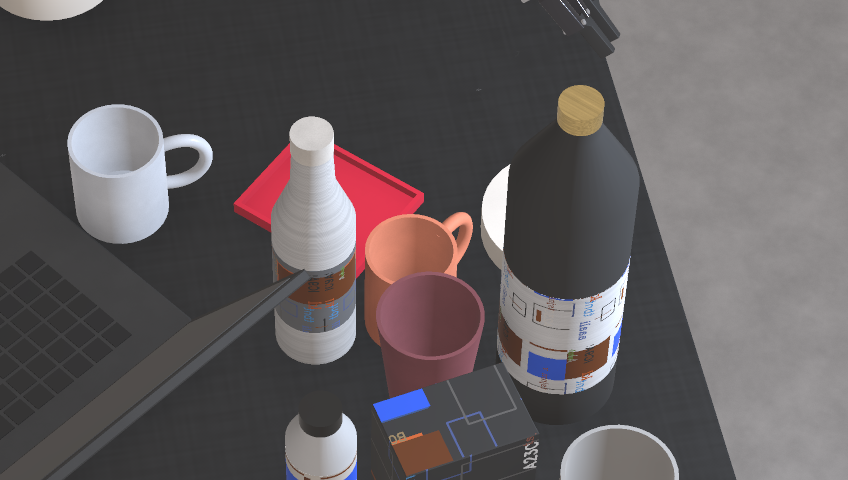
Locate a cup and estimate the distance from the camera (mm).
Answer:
[428,330], 2013 mm

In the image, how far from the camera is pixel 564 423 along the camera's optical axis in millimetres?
2027

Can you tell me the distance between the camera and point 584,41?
2.253 metres

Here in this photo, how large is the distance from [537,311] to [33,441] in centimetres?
37.7

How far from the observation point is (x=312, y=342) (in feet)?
6.672

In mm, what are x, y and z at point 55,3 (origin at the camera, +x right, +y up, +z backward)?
(-295, 189, -2235)

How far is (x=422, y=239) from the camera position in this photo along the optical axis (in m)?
2.053

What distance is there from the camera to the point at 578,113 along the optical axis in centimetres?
180.1

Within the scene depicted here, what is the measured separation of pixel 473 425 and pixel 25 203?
46.3 cm

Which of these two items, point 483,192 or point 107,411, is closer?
point 107,411

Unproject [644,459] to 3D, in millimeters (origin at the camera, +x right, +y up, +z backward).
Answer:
(151, -150, -1913)

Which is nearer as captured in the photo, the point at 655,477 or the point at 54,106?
the point at 655,477

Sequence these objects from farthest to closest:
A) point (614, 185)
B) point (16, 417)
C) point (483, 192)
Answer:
point (483, 192), point (16, 417), point (614, 185)

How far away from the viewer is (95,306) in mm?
2069

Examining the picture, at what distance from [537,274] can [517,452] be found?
0.125 metres

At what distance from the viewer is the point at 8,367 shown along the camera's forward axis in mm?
2033

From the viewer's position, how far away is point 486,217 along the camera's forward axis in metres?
2.112

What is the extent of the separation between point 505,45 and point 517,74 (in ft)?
0.105
